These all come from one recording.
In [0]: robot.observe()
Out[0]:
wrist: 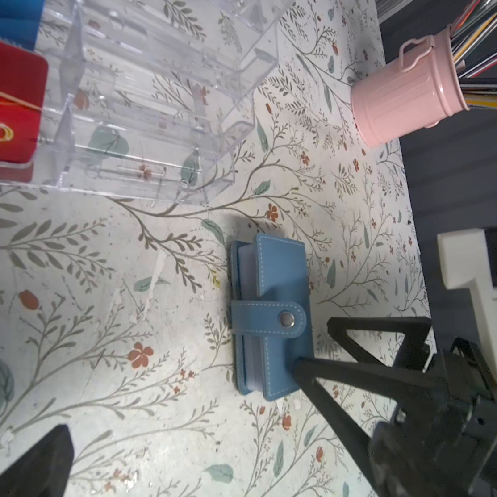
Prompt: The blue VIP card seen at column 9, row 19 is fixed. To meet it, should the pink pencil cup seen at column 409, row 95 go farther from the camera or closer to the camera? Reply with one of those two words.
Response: closer

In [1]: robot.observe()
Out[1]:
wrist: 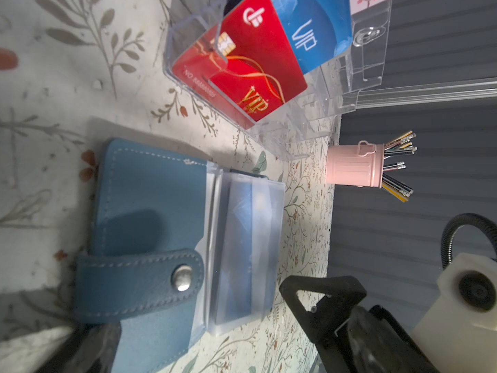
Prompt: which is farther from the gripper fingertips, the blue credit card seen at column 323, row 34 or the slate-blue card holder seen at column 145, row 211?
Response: blue credit card

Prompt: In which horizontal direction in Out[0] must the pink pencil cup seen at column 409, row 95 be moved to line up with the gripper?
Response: left

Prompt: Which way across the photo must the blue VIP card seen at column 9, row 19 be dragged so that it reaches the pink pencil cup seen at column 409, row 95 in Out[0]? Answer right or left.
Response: right

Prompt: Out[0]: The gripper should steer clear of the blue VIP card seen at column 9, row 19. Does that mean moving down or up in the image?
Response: down

